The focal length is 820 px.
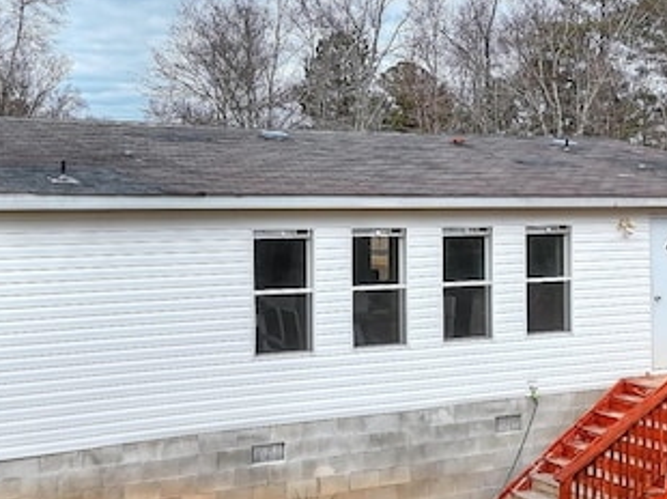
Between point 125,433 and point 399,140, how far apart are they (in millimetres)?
6190

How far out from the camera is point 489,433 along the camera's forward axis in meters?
9.87

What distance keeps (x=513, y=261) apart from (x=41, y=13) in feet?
83.1

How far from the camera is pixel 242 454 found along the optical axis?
8400mm

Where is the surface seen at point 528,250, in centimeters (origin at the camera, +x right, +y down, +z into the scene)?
(224, 0, 1003)

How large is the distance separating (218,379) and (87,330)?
1.47 metres

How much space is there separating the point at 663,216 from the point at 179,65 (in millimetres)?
22400

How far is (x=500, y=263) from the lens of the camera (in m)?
9.75

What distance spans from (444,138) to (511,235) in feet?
11.0

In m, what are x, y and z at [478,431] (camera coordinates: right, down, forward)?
(1.62, 2.06, 9.80)

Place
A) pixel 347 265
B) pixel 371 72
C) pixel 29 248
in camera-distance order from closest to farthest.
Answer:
pixel 29 248
pixel 347 265
pixel 371 72

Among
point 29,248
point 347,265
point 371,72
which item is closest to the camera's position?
point 29,248

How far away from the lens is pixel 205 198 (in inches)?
304

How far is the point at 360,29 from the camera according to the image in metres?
28.4

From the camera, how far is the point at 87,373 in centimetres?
750

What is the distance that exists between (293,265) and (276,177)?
0.96 meters

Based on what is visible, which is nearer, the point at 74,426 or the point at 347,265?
the point at 74,426

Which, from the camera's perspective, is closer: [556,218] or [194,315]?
[194,315]

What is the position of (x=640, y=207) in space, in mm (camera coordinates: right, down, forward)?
(3638, -523, 10444)

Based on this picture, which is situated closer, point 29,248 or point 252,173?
point 29,248

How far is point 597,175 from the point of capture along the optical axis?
36.6 feet

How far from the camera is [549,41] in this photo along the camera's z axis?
28.6m

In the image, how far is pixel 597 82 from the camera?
91.0ft
